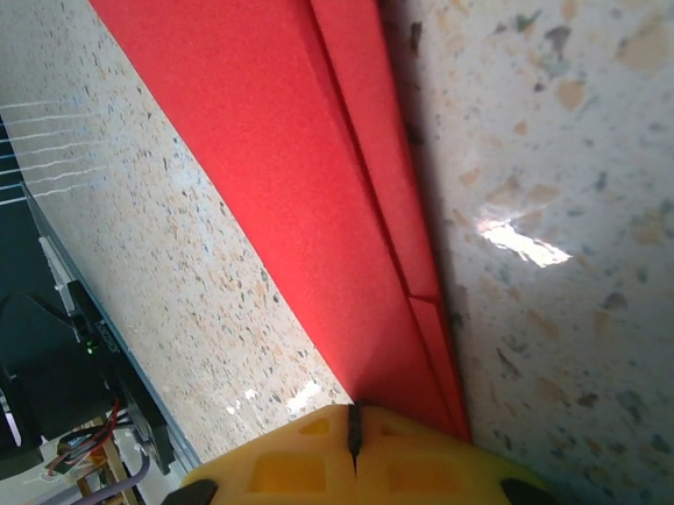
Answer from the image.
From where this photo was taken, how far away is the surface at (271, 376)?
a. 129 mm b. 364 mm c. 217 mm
a
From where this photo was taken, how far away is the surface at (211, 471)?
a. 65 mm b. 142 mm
a
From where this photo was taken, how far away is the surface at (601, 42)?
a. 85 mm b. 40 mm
b
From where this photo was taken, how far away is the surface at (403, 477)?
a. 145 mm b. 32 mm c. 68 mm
c
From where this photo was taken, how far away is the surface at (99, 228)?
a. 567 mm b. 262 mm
b
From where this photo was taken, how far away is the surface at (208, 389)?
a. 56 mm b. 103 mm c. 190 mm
c
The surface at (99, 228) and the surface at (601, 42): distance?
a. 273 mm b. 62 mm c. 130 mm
a
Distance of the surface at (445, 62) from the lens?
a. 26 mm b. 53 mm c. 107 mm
b
